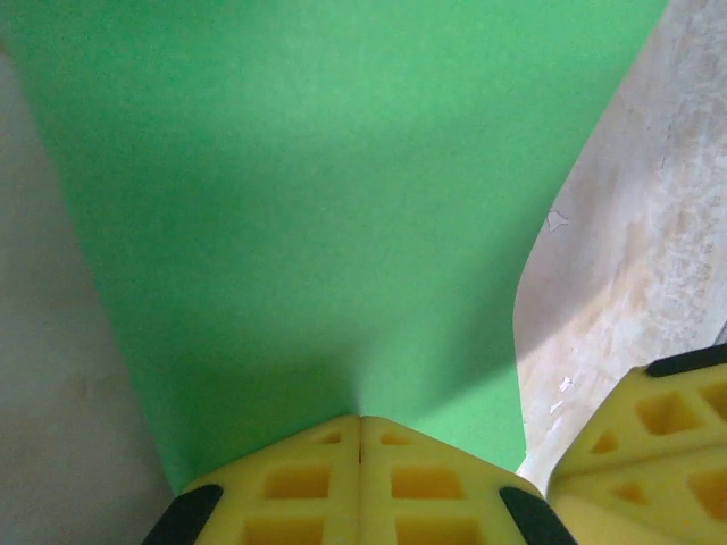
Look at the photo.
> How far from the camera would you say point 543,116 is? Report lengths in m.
It's about 0.126 m away.
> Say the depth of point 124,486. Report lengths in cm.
Maybe 6.4 cm.
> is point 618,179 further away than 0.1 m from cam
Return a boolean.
True
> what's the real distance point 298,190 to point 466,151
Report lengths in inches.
Looks like 1.9 in.
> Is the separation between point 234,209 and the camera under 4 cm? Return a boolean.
False
